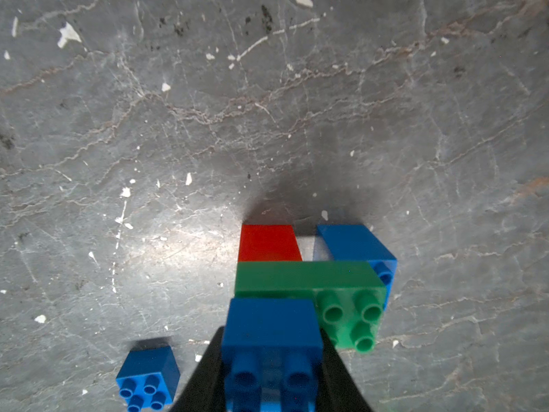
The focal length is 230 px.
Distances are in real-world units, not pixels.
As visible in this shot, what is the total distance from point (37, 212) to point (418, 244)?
9.46 inches

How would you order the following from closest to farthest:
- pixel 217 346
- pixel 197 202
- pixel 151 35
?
pixel 217 346
pixel 151 35
pixel 197 202

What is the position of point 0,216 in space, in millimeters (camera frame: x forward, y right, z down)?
(133, -160, 6)

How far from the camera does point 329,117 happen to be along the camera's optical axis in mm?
128

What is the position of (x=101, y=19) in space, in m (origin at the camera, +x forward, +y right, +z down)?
(0.106, -0.080, -0.081)

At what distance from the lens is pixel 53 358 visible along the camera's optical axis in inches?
6.72

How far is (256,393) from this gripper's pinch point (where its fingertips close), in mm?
24

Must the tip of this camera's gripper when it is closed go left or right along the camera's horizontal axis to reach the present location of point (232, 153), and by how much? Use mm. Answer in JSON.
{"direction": "left", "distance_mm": 24}

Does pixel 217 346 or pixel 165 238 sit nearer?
pixel 217 346

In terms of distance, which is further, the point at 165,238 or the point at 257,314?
the point at 165,238

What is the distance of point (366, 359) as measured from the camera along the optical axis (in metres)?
0.193

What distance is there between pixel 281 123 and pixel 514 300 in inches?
8.79

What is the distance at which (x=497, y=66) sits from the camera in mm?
125

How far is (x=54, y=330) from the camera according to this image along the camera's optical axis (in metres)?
0.163

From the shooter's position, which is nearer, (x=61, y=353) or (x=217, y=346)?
(x=217, y=346)

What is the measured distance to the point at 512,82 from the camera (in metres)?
0.128

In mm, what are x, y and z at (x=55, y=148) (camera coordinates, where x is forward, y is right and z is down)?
(123, -118, -29)

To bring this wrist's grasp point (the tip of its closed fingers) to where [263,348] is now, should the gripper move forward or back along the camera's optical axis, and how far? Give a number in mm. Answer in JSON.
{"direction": "back", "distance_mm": 25}

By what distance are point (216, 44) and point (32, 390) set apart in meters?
0.274

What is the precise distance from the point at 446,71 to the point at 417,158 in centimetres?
4.4

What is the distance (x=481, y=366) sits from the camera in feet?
0.676

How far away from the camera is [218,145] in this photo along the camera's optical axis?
12.9cm

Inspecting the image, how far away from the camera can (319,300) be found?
92mm

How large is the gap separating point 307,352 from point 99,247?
14.1 cm

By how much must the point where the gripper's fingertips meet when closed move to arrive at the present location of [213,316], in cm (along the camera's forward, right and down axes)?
(7.2, -4.5, 2.4)

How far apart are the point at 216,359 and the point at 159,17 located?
13.7 centimetres

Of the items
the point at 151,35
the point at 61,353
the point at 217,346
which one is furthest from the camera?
the point at 61,353
